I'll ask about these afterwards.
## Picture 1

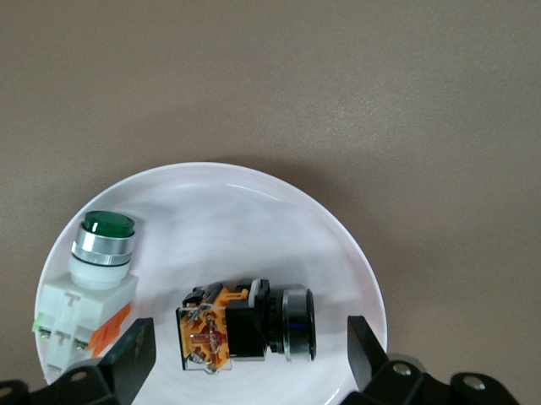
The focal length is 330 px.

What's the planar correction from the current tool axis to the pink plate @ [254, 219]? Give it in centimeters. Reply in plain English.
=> Depth aside, aligning with the pink plate @ [254, 219] needs a move of 0.1cm to the right and 5.0cm up.
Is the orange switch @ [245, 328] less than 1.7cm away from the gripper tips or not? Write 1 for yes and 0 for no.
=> 1
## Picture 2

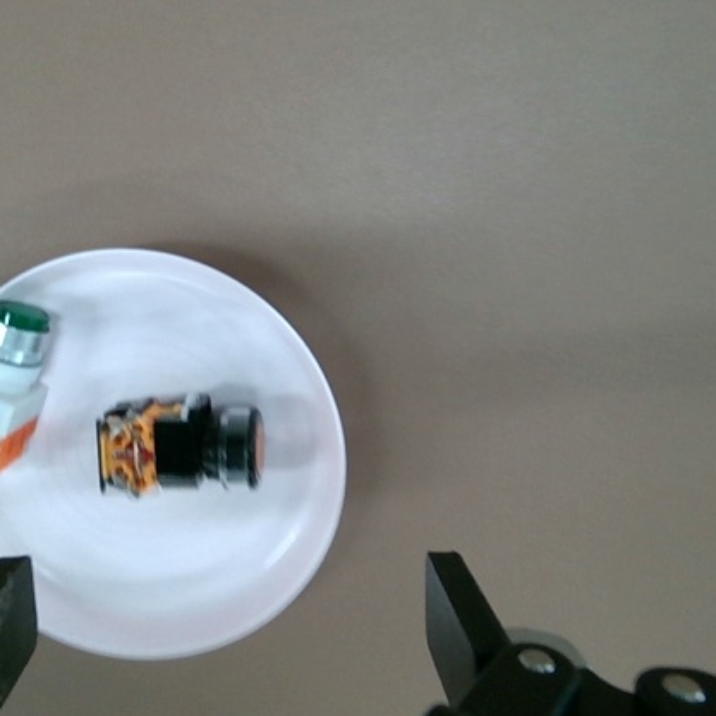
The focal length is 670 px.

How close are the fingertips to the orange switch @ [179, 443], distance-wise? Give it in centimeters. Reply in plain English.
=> From the end effector fingertips to the orange switch @ [179, 443] it is 11.0cm.
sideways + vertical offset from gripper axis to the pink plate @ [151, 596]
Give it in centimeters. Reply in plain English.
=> You point straight at the pink plate @ [151, 596] after moving 4.5cm to the left and 8.5cm down.
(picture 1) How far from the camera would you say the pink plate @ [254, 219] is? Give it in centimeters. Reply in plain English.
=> In camera coordinates, the pink plate @ [254, 219] has a depth of 17.5cm.
